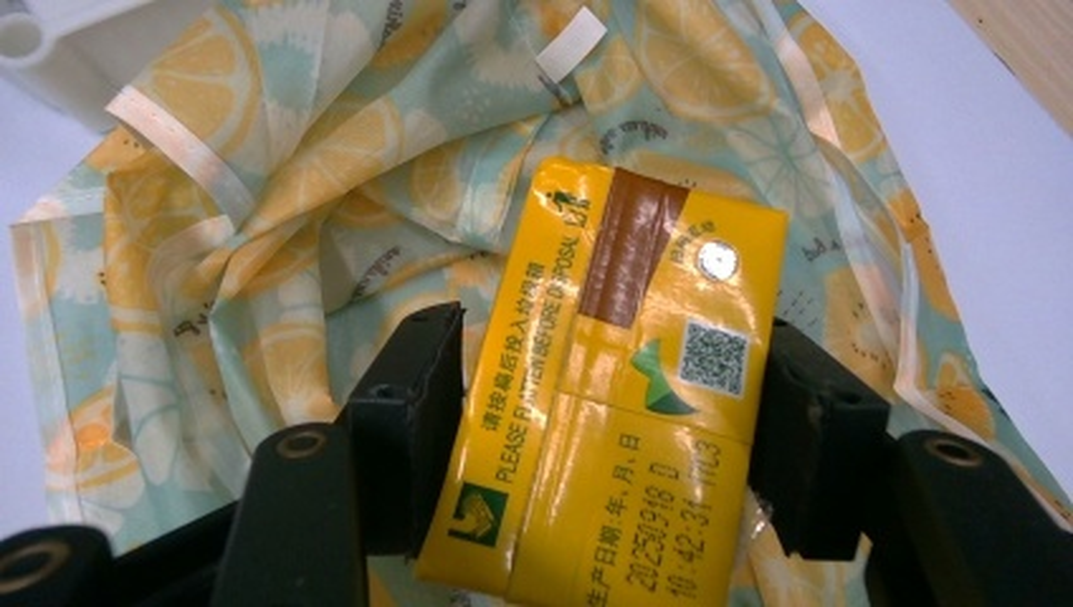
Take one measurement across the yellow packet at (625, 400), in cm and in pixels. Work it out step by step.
Real span ≈ 3.3 cm
Opposite edges: (479, 363), (754, 433)
Span in the image = √((754 − 479)² + (433 − 363)²) = 284 px
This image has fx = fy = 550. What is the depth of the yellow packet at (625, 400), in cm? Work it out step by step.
Depth = focal length × real span / span in the image = 550 × 3.3 / 284 = 6.4 cm
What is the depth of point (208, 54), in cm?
12.3
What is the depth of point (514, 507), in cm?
6.0
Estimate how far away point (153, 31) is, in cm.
16.9
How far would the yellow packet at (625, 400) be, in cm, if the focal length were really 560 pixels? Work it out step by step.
Depth = focal length × real span / span in the image = 560 × 3.3 / 284 = 6.5 cm
